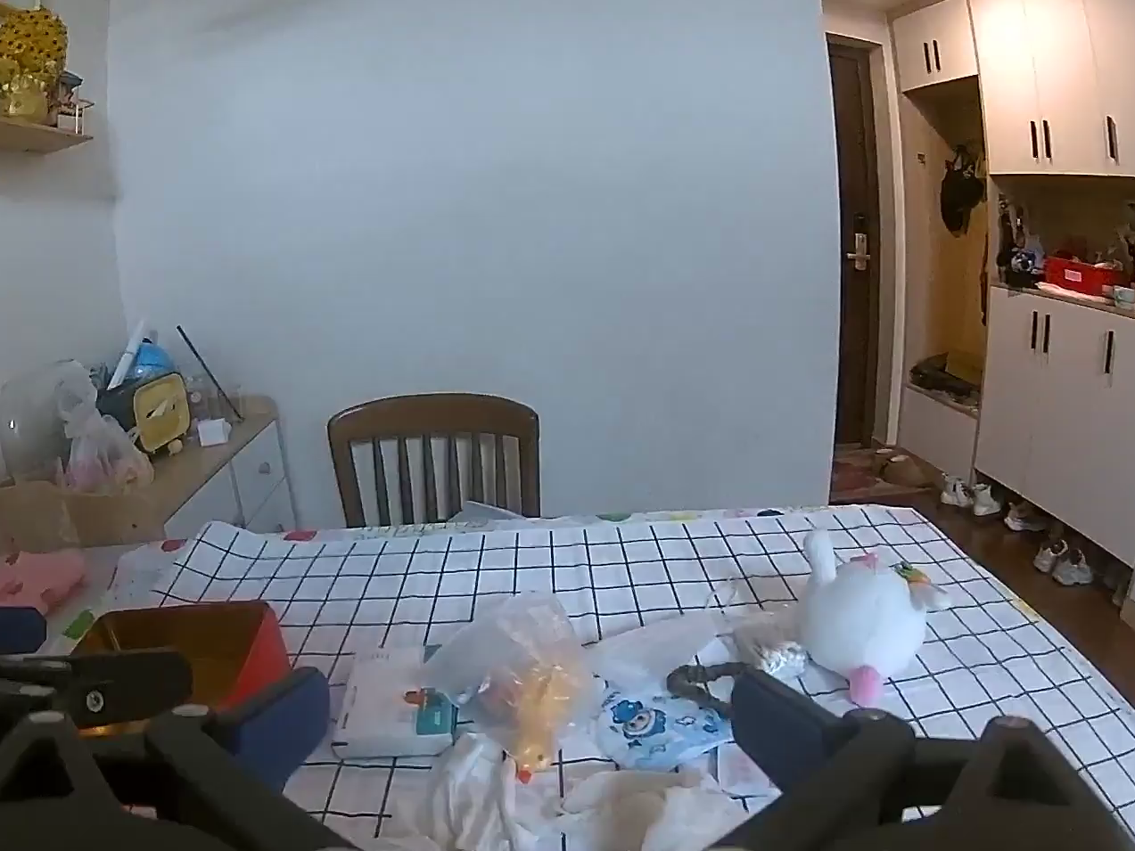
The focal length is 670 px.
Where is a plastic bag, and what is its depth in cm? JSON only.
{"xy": [516, 675], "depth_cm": 45.9}
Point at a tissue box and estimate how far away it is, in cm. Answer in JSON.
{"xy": [388, 715], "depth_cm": 45.7}
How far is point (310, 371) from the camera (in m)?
1.371
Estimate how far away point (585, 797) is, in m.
0.399
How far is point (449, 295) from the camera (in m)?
1.332
